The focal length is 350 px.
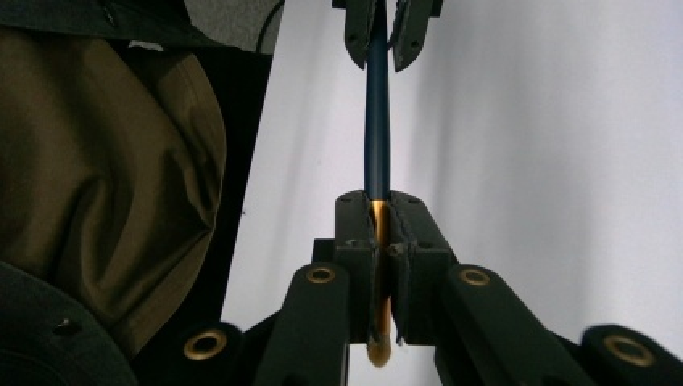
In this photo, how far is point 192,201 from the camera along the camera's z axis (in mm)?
331

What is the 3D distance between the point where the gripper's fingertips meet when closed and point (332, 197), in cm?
11.3

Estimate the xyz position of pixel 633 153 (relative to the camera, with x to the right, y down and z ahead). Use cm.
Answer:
(18.5, -2.5, 22.0)

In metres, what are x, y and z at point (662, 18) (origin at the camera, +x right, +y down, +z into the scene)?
(0.222, -0.121, 0.242)

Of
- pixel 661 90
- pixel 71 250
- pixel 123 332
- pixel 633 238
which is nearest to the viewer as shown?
pixel 633 238

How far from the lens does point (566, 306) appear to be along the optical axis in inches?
7.86

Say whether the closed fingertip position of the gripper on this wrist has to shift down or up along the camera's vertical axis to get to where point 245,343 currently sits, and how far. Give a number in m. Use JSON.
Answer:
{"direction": "down", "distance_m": 0.017}

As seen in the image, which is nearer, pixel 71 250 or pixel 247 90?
pixel 71 250

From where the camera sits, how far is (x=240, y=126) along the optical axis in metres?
0.36

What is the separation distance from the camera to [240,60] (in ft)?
1.24

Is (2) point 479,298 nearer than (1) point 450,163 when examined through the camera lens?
Yes

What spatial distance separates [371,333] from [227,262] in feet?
0.91

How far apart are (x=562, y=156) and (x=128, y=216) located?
33.3 cm

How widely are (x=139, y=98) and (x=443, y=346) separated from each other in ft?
1.11

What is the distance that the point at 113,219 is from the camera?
289 mm

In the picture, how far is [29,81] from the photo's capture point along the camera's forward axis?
0.849 feet

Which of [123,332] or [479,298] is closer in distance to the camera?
[479,298]

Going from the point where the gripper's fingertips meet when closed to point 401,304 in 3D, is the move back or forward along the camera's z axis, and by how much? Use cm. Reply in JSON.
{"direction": "back", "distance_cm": 3.6}

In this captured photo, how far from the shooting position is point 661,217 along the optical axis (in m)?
0.21

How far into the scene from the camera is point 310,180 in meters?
0.23

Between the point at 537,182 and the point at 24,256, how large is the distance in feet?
1.18

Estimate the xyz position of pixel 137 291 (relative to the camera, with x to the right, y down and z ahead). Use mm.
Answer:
(-176, 85, 300)

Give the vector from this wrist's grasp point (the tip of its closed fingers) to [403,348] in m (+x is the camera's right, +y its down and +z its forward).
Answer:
(0.027, 0.082, 0.087)

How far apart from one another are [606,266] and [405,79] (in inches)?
6.67

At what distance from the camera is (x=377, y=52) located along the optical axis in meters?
0.11

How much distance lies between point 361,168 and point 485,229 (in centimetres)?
8.6

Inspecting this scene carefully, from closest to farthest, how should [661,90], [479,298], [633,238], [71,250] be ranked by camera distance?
[479,298] → [633,238] → [661,90] → [71,250]
